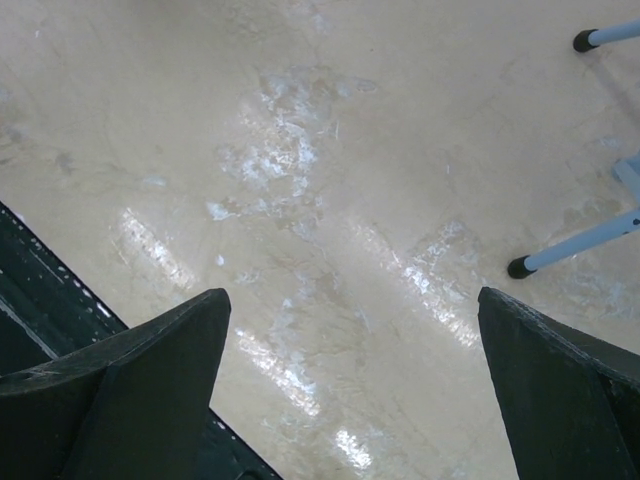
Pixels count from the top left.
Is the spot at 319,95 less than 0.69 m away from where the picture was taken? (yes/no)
Yes
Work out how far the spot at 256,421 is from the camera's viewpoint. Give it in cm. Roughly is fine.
42 cm
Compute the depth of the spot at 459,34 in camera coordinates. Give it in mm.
422 mm
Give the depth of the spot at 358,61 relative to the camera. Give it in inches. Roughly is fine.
17 in
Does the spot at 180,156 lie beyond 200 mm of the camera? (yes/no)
Yes
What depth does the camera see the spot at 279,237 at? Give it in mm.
425 mm
